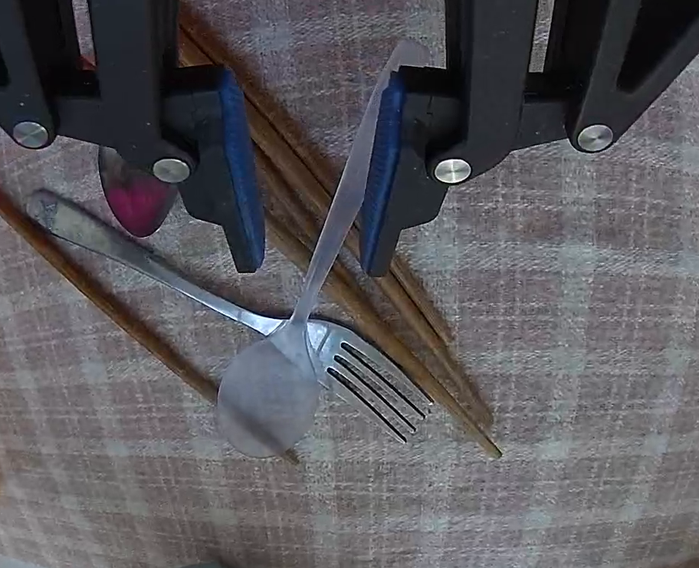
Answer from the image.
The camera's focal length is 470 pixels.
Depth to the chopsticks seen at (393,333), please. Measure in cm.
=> Roughly 16.3 centimeters from the viewpoint.
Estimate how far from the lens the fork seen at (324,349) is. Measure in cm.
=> The fork seen at (324,349) sits about 16.9 centimeters away.
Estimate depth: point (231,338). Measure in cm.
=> About 17.2 centimeters from the camera.
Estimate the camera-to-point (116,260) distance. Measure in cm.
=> About 16.8 centimeters from the camera.
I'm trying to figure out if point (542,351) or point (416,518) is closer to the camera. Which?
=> I'd say point (542,351).
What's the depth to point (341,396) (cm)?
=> About 17.3 centimeters.
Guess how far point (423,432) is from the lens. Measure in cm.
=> I'd estimate 17.3 centimeters.
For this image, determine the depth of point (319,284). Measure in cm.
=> Around 16.1 centimeters.
